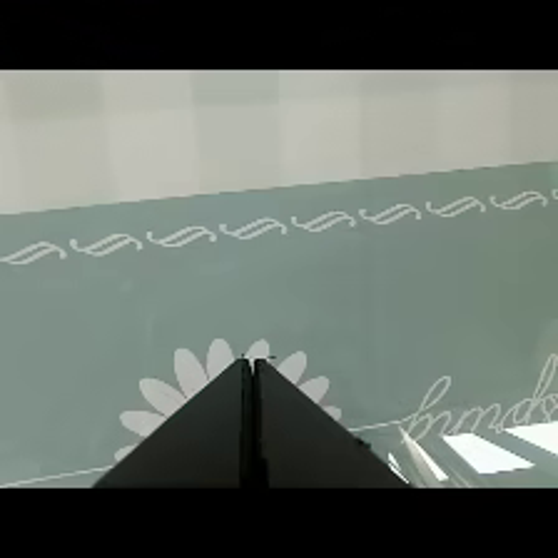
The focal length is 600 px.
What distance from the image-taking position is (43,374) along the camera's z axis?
0.290m

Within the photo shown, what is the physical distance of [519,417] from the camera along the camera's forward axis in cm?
33.7

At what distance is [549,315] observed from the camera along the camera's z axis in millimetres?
326

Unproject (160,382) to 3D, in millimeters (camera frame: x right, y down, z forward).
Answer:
(-50, 47, 300)

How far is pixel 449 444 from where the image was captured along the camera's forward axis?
1.095 feet

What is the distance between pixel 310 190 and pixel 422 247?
66 mm

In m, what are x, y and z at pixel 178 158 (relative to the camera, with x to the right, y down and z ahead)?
(-0.038, -0.060, 0.276)

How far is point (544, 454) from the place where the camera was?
34.5 cm

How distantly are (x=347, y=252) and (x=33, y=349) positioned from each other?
0.160 m

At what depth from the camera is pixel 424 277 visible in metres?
0.309

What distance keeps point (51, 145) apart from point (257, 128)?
0.093 meters

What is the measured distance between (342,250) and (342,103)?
0.070 meters

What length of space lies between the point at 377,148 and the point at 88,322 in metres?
0.163

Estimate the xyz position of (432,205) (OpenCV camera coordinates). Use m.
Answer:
(0.087, -0.042, 0.302)

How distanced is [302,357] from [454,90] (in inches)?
5.96

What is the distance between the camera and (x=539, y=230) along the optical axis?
314 millimetres

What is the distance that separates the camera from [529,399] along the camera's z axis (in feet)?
1.099

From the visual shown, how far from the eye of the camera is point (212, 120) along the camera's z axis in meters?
0.275
